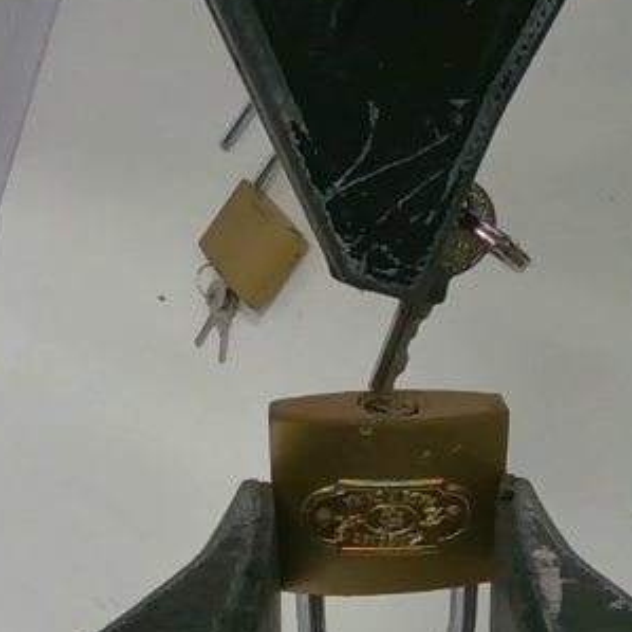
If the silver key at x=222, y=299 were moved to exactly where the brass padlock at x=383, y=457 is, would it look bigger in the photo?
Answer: Yes
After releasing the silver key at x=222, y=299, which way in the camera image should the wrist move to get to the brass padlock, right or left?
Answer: Right
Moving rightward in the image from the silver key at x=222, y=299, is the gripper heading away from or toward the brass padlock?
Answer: Toward
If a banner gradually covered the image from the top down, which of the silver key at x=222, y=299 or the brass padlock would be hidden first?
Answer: The silver key
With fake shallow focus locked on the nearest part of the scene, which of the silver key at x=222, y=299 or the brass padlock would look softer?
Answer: The silver key
